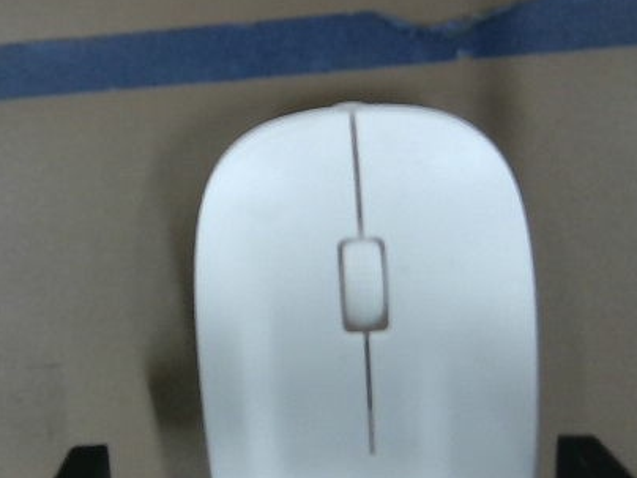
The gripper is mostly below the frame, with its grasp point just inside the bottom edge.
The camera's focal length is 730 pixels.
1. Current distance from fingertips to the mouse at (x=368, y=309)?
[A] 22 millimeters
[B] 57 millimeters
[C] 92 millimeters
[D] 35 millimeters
B
